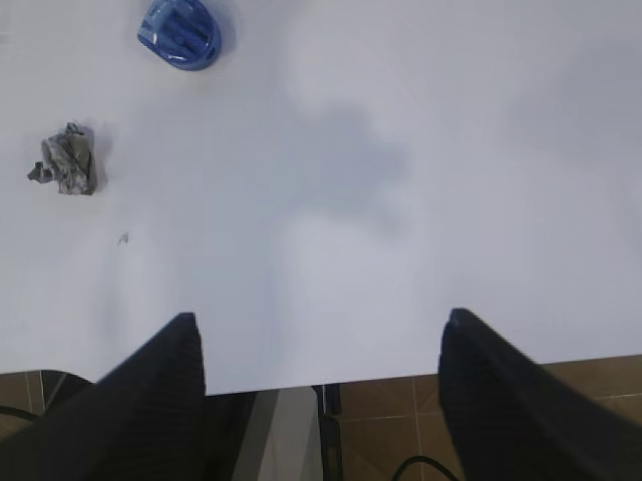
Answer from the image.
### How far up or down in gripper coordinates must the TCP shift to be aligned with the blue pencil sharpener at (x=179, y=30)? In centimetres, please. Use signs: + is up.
5.7

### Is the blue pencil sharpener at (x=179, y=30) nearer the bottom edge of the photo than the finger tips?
no

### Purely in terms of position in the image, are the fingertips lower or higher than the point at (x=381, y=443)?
higher

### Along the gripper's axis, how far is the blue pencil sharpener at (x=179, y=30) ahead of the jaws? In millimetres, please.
185

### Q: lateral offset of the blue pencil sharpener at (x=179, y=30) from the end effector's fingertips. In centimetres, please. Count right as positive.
-7.1

